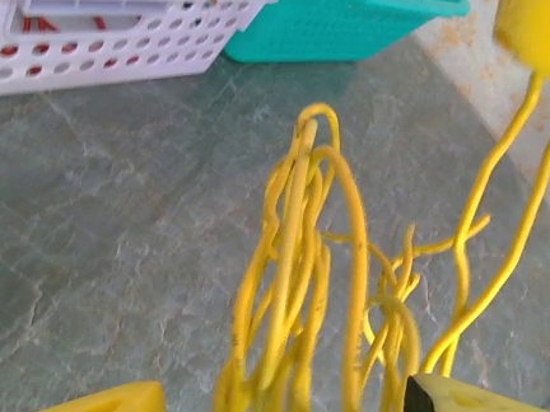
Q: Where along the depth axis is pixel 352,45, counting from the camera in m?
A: 0.440 m
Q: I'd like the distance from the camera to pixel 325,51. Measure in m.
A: 0.433 m
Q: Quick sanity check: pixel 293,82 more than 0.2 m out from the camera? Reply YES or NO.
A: YES
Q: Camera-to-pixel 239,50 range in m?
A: 0.371 m
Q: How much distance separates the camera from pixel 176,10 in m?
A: 0.267 m
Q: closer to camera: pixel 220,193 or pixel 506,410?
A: pixel 506,410
